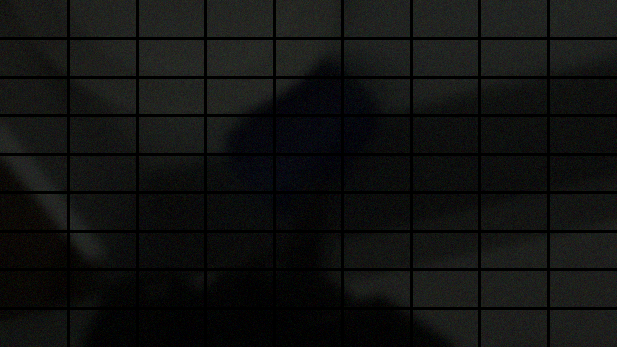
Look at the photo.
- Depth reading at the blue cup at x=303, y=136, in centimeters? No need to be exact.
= 42
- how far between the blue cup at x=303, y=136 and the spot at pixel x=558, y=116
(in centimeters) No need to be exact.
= 19
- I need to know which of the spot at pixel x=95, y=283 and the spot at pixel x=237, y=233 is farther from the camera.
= spot at pixel x=237, y=233
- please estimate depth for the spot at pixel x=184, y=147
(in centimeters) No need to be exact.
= 47
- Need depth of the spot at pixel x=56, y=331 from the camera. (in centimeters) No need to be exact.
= 37
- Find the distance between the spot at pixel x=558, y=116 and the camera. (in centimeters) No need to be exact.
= 47
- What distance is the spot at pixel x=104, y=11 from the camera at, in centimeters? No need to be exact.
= 37
